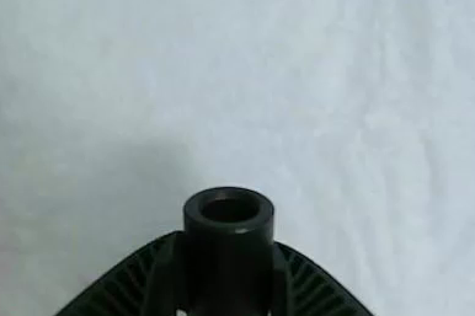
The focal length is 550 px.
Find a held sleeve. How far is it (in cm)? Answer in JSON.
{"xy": [229, 236], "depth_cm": 11.6}
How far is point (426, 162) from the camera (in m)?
0.148
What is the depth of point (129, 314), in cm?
10.4
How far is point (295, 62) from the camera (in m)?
0.148
